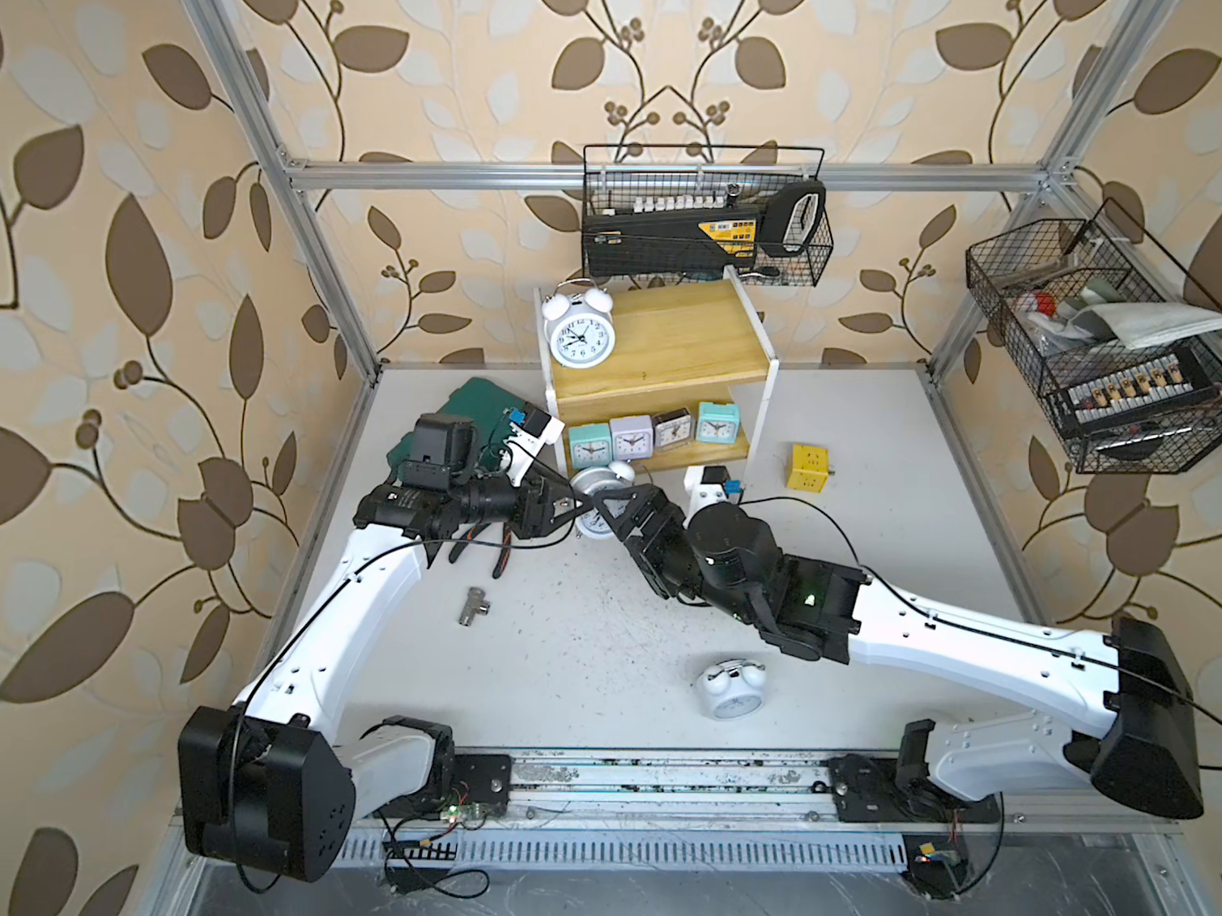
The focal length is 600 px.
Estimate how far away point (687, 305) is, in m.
0.850
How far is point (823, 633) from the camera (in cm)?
50.3
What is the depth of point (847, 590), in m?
0.533
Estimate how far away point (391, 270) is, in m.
1.094
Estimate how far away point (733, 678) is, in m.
0.759
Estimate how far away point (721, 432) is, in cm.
89.9
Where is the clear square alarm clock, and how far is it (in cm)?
(671, 430), 87.6 cm
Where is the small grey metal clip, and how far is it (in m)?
(475, 602), 0.899 m
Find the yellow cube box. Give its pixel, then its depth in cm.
(809, 465), 101.0 cm
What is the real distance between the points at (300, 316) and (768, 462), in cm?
86.2
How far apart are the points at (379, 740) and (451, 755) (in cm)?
11.9
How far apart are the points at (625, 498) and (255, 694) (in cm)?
36.5
